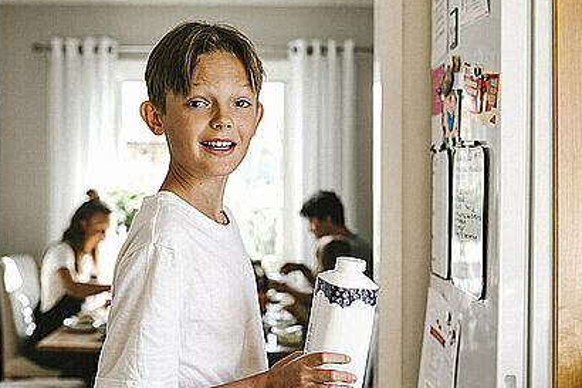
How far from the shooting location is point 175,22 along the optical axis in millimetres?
6227

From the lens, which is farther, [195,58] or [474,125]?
[474,125]

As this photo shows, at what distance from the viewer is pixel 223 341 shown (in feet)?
5.07

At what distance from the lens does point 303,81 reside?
6243 millimetres

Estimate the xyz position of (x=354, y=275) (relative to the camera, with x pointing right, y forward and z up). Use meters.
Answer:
(0.10, 1.42, -0.13)

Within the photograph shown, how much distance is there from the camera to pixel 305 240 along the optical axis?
6.20 meters

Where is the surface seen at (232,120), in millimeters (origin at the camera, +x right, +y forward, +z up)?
(-101, 1530, 126)

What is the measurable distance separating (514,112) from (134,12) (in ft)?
16.1

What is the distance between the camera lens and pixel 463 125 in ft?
6.65

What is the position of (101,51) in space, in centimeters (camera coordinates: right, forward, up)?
(-131, 618, 98)

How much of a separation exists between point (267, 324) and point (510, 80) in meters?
3.22

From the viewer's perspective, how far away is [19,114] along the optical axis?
613cm

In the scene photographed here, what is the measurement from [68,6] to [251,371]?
5143 mm

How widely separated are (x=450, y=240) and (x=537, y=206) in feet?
1.59

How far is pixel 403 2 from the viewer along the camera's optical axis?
255 centimetres

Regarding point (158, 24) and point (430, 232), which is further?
point (158, 24)

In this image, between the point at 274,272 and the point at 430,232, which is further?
the point at 274,272

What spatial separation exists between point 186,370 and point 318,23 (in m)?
5.03

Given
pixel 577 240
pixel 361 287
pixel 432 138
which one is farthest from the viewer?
pixel 432 138

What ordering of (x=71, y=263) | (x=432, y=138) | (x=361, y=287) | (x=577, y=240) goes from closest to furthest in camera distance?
(x=361, y=287)
(x=577, y=240)
(x=432, y=138)
(x=71, y=263)

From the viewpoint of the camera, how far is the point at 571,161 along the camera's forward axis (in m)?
1.67

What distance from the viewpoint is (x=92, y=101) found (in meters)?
6.16

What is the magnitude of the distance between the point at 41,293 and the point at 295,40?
243cm
